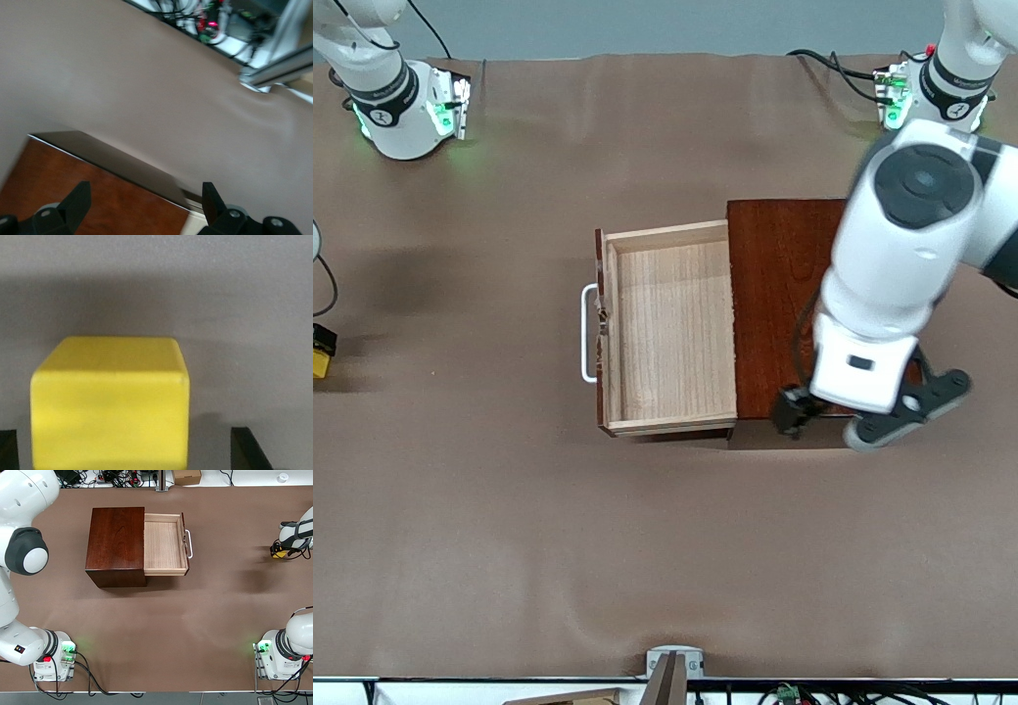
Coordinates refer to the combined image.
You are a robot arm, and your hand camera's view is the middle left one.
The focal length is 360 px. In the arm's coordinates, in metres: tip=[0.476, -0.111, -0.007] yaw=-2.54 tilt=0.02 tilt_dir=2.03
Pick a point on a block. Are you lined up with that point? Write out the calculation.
Block: pixel (110, 438)
Going straight down, the gripper lands at: (124, 435)
Offset right in the image ≈ -0.002 m
Offset up in the image ≈ 0.021 m
Image right, in the arm's axes = (cos(yaw), sin(yaw)) = (cos(-2.54), sin(-2.54)) = (-0.824, -0.566)
Image up, in the arm's axes = (-sin(yaw), cos(yaw)) = (0.566, -0.824)
Move = offset right × image right + offset up × image up = -0.002 × (-0.824, -0.566) + 0.021 × (0.566, -0.824) = (0.014, -0.016) m
Goal = tip + move = (0.476, -0.111) + (0.014, -0.016) = (0.490, -0.127) m
Distance to move = √(0.014² + (-0.016)²) = 0.021 m
Lined up (within 0.02 m)? 0.021 ≥ 0.02, so no
